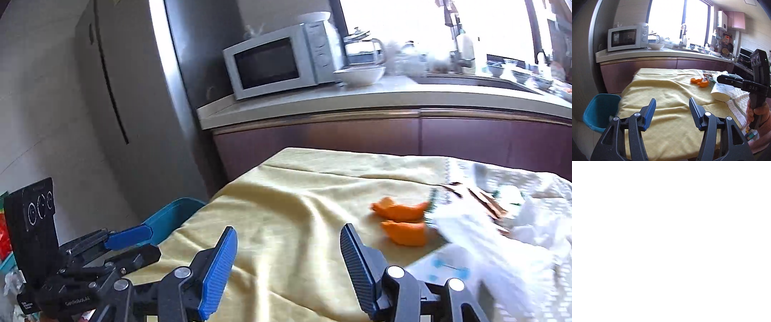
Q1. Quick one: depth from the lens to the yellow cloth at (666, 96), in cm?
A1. 25.2

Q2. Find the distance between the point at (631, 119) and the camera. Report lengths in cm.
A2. 6.4

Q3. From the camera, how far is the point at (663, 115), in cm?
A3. 18.3

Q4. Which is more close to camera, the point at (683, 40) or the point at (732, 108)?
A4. point at (732, 108)

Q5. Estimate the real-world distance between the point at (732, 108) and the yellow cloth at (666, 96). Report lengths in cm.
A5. 26.4

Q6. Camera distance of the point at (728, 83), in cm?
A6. 13.8

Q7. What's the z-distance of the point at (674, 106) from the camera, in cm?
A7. 21.5

